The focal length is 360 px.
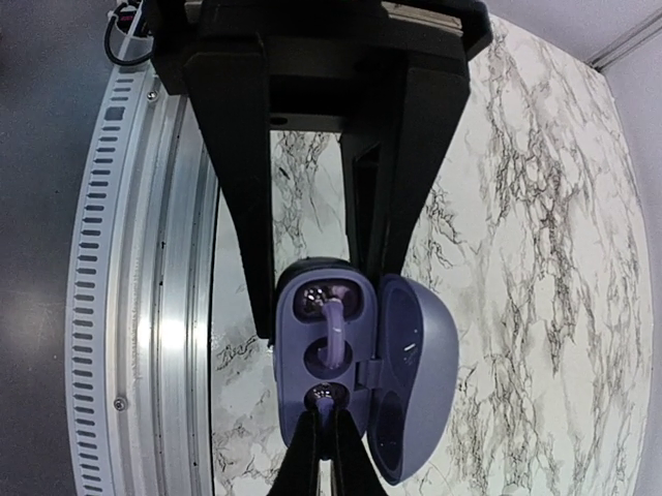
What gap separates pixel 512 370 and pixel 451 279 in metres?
0.13

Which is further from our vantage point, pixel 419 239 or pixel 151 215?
pixel 419 239

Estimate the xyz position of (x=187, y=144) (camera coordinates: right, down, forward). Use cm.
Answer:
(-11.9, -9.0, 29.2)

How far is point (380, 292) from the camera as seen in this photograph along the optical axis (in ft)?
0.31

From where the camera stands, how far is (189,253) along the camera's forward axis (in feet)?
0.91

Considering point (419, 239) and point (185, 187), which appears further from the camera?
point (419, 239)

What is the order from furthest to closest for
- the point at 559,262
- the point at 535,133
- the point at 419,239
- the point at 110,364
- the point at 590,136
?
the point at 590,136 > the point at 535,133 > the point at 559,262 > the point at 419,239 > the point at 110,364

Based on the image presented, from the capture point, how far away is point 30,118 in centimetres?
25.5

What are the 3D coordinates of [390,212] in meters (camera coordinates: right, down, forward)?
(0.017, -0.009, 0.090)

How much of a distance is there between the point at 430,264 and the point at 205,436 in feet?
0.83

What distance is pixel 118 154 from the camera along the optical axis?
0.900ft

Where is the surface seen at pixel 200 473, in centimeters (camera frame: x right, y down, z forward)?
(-10.2, 19.0, 24.4)

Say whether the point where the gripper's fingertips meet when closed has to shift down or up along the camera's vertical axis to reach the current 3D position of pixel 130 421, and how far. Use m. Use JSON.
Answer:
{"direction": "down", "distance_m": 0.091}

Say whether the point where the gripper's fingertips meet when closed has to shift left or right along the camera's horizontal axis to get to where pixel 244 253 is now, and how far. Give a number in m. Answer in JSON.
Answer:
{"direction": "left", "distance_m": 0.021}

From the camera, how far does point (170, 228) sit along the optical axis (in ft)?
0.91

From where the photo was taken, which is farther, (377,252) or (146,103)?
(146,103)

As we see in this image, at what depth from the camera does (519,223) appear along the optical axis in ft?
1.22

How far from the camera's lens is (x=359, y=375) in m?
0.10

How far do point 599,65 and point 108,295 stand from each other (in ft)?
3.15

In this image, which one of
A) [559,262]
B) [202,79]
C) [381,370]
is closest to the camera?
[202,79]

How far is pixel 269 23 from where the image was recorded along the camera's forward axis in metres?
0.07

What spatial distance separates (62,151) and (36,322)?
0.16 metres

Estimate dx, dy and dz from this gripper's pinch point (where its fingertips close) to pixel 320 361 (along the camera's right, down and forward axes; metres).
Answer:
(-0.002, -0.020, 0.001)

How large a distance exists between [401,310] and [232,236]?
8.82 inches

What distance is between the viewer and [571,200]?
40.8 centimetres

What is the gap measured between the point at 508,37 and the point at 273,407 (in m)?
0.60

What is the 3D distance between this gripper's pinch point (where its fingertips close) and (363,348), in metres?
0.03
